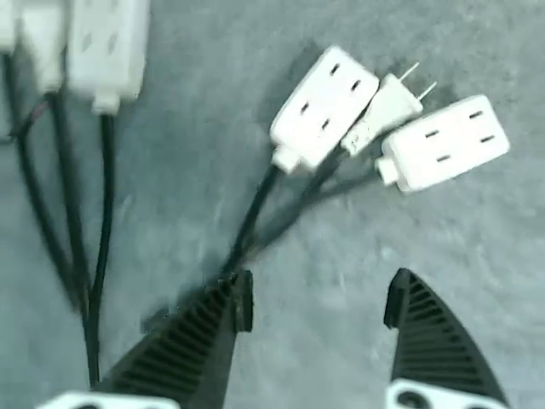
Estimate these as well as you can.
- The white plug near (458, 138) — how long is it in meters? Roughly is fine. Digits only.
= 0.06
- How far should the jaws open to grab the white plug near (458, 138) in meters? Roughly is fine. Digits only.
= 0.03
